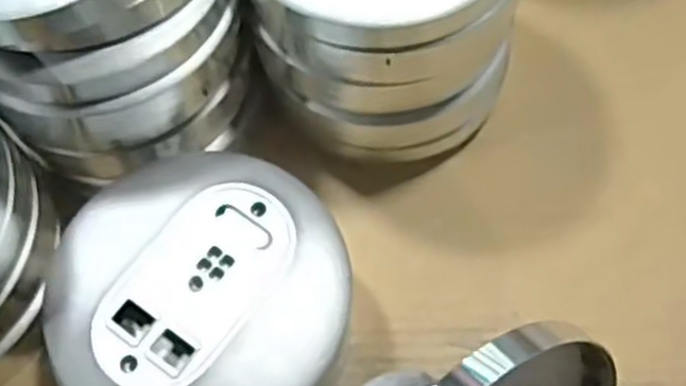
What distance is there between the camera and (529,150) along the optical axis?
46.1 centimetres

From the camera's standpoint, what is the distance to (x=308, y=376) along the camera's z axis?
363 mm

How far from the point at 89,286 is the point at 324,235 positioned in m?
0.106

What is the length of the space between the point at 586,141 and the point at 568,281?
84 mm

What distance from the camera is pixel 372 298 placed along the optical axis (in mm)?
434

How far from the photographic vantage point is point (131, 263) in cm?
37.5

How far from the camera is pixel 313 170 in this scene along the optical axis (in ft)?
1.522

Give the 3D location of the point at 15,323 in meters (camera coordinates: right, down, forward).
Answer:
(-0.154, 0.062, 0.395)

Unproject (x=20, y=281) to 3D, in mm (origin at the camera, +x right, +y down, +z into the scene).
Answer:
(-151, 41, 393)

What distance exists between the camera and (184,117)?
420 mm

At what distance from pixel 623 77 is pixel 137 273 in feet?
0.960

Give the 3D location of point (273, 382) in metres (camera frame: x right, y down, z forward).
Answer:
(-0.029, 0.081, 0.357)

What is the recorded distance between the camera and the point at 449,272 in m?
0.439

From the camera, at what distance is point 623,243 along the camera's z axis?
0.437 metres

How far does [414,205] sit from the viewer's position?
1.483 feet

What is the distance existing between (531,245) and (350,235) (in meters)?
0.096
